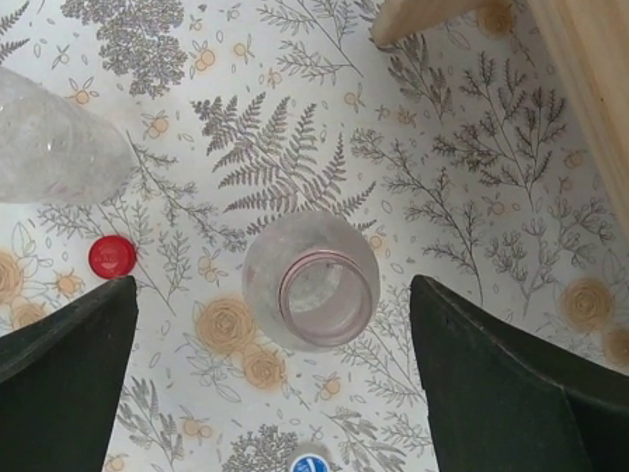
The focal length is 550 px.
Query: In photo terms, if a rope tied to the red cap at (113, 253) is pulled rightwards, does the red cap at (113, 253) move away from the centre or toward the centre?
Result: Toward the centre
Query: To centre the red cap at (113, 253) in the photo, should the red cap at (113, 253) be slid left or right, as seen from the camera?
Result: Right
